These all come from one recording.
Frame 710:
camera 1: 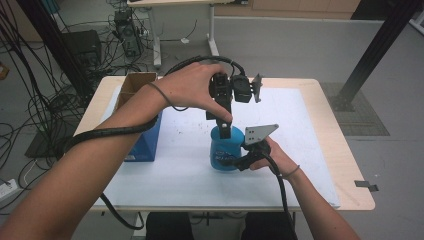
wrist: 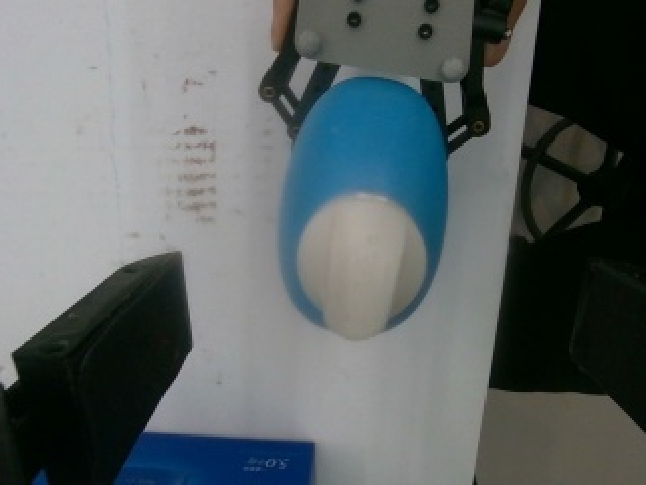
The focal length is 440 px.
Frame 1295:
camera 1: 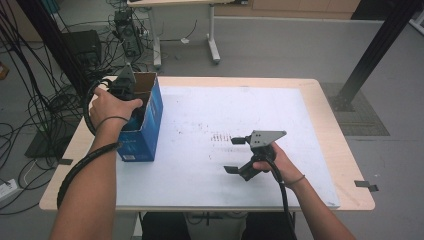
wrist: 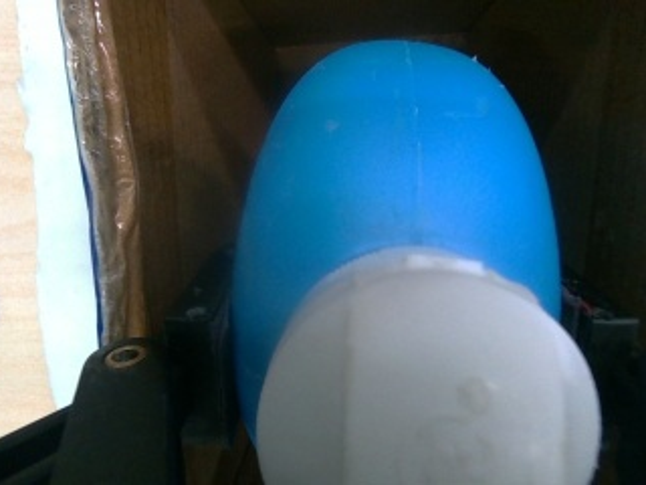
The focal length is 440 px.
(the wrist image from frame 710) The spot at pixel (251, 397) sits 39 centimeters from the camera.
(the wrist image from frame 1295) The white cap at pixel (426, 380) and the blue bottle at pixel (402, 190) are 3 centimeters apart.
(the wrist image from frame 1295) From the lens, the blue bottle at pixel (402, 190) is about 7 centimeters away.
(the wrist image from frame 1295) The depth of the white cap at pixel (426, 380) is 5 centimeters.
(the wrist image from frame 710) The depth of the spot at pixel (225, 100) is 35 centimeters.
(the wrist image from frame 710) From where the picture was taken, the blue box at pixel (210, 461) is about 37 centimeters away.
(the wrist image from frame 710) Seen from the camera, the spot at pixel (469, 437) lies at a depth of 40 centimeters.
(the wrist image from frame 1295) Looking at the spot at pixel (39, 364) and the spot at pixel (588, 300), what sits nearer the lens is the spot at pixel (588, 300).
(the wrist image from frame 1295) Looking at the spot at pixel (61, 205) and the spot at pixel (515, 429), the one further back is the spot at pixel (61, 205).
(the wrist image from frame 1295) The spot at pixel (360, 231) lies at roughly 7 centimeters from the camera.
